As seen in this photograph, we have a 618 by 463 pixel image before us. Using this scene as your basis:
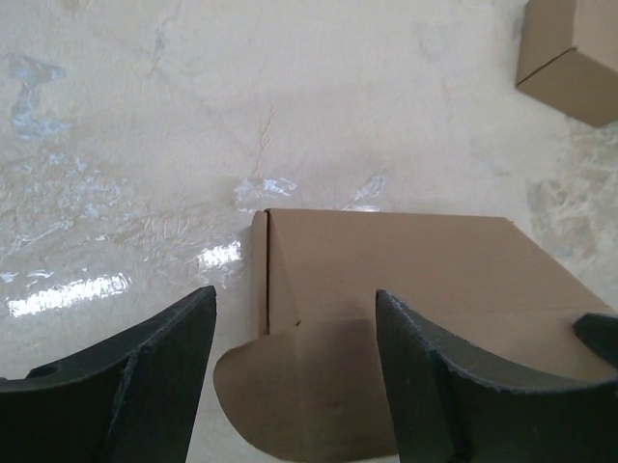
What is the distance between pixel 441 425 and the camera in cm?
7.4

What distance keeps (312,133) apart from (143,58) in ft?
0.430

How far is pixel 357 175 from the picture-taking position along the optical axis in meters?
0.298

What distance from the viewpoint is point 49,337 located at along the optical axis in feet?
0.729

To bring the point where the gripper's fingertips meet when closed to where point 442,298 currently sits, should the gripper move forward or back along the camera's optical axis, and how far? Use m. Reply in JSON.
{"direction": "forward", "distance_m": 0.035}

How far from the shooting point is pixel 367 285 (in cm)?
18.0

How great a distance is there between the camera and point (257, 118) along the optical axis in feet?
0.922

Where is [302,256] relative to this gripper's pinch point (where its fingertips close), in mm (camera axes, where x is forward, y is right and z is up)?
(43, 2, 14)

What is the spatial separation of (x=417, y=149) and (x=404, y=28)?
4.49 inches

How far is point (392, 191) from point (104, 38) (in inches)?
9.30

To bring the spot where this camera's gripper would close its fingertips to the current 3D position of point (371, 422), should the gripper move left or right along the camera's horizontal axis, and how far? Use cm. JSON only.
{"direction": "right", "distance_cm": 2.8}

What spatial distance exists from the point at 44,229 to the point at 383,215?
8.33 inches

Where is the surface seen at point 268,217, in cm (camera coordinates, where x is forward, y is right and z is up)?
(22.7, -2.8, 1.0)

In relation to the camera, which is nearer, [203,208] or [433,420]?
[433,420]

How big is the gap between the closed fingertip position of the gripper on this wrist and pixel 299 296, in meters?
0.017

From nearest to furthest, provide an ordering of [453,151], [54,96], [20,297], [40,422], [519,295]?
[40,422] < [519,295] < [20,297] < [54,96] < [453,151]

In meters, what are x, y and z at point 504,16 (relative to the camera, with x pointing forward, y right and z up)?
(0.372, 0.189, 0.218)

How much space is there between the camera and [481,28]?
14.20 inches

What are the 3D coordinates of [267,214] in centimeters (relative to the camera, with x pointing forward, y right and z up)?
(23.1, -2.9, 1.2)

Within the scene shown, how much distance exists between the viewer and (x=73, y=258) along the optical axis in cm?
23.2

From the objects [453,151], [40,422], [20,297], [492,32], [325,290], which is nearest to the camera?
[40,422]

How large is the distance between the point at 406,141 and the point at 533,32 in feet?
0.592

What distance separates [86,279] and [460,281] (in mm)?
222

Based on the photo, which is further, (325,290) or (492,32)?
(492,32)

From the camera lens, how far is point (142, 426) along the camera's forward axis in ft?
0.274

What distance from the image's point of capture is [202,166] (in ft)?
0.866

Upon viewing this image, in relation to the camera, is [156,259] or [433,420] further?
[156,259]
